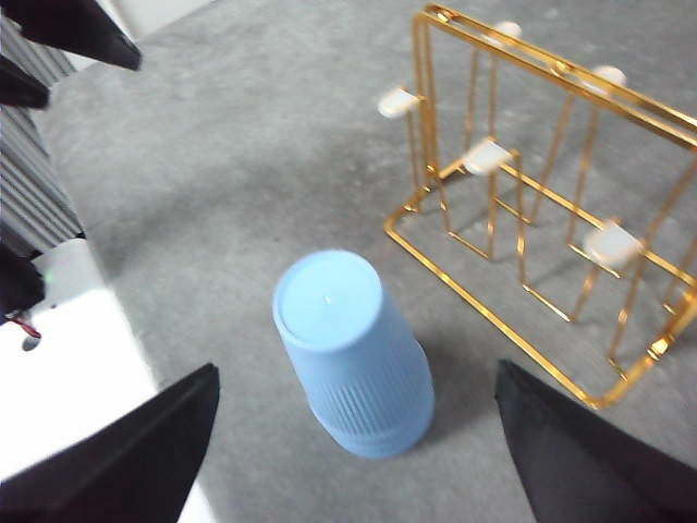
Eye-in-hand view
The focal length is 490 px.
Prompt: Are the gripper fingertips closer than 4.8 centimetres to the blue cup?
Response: No.

